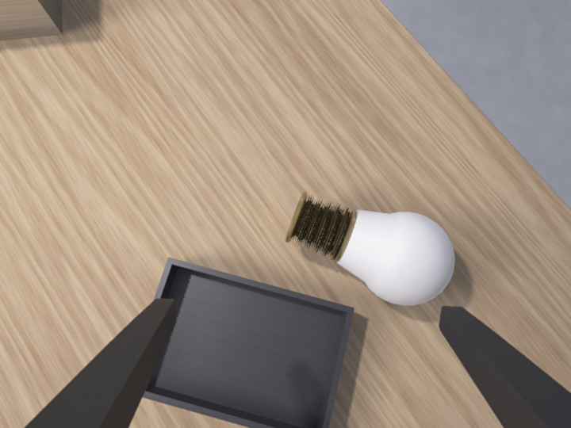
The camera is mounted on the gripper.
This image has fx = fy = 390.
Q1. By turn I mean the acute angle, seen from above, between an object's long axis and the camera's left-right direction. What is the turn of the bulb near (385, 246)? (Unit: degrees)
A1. 21

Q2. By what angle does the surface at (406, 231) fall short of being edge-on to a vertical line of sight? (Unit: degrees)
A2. 62

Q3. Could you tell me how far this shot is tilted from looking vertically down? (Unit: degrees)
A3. 15

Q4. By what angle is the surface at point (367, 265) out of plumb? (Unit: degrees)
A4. 41

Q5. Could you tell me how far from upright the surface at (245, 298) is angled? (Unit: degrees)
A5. 90

